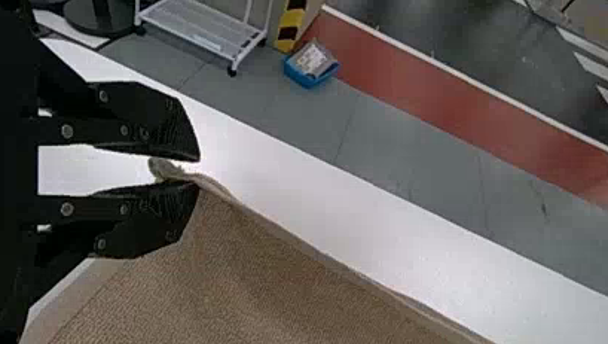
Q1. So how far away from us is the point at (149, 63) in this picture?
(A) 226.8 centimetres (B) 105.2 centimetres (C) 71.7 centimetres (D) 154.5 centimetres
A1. D

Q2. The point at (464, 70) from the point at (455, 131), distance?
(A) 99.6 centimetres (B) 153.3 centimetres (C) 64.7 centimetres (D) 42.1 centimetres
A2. A

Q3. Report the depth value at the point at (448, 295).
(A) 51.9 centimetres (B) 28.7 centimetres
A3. B

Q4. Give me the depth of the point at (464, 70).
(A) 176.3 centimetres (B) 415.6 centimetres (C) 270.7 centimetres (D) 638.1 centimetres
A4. C

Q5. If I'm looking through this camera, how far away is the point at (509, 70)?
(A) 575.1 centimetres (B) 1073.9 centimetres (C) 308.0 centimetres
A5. C

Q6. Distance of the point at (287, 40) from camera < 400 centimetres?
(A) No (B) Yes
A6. B

